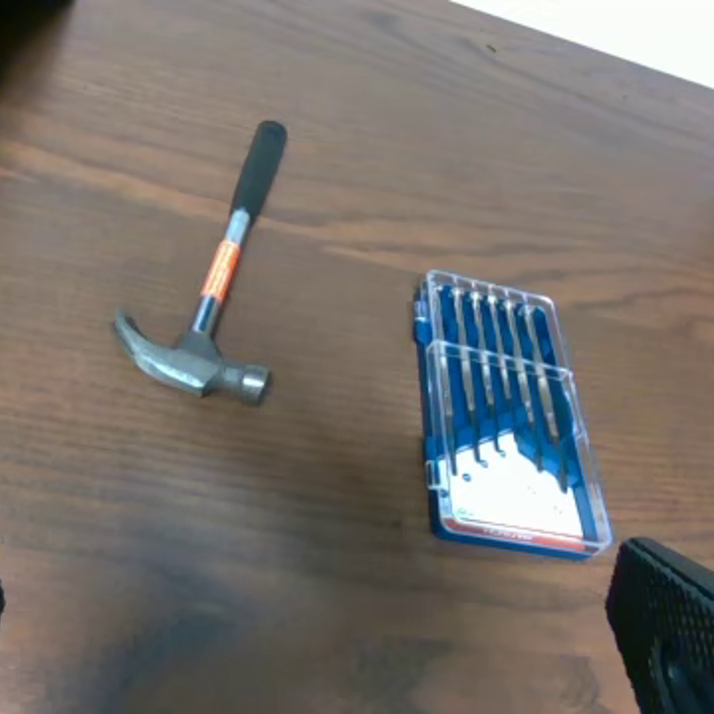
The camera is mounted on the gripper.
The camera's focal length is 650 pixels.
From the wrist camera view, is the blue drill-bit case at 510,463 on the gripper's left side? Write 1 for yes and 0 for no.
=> 0
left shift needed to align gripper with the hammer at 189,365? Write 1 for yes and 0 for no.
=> 1
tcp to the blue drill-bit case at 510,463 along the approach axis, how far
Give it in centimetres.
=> Approximately 15.5 cm
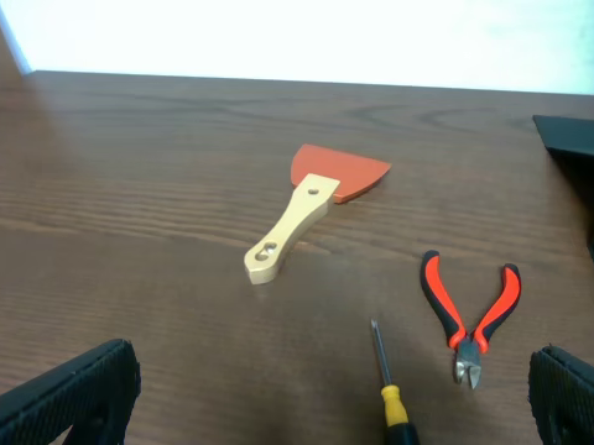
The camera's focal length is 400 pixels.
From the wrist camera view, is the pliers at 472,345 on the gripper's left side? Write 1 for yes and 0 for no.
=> 0
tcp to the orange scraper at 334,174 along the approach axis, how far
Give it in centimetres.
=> Approximately 29.7 cm
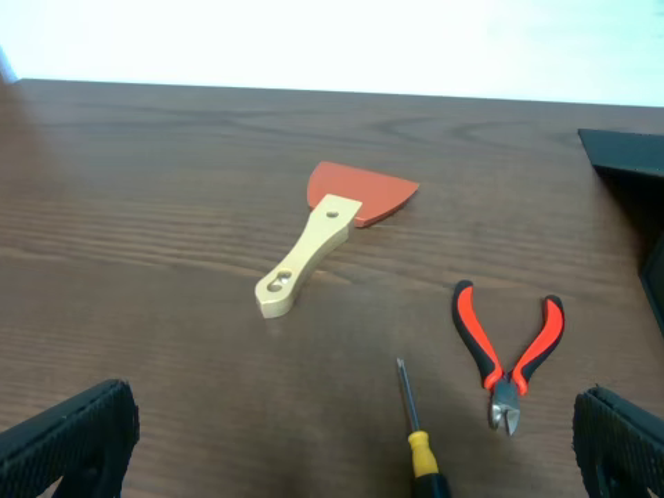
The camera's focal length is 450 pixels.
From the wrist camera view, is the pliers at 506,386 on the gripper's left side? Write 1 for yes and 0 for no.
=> 0
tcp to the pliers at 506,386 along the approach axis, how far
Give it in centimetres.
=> Approximately 12.3 cm
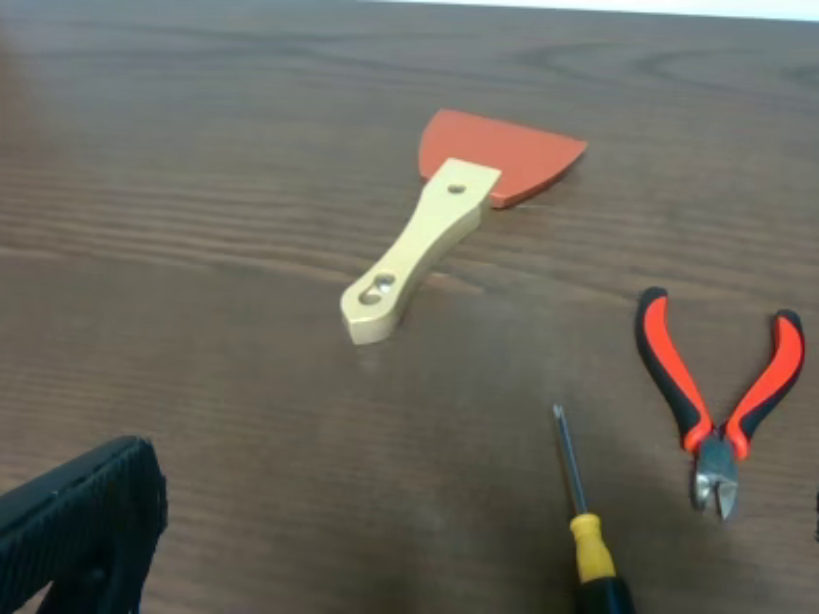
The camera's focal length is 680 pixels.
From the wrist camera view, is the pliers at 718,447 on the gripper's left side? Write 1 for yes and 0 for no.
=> 0
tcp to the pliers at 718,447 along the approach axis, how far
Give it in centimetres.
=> Approximately 12.3 cm
